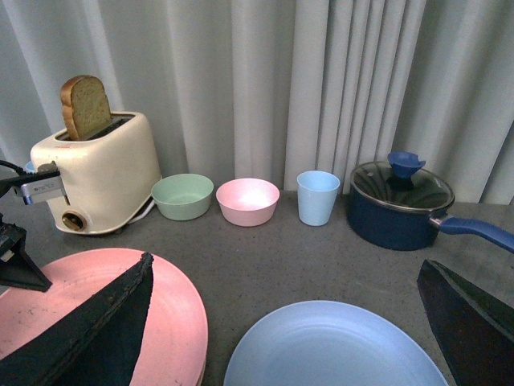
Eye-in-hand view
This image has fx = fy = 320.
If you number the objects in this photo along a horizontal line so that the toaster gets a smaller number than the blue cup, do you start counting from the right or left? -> left
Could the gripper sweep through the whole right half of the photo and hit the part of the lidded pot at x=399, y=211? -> yes
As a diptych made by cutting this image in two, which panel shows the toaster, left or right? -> left
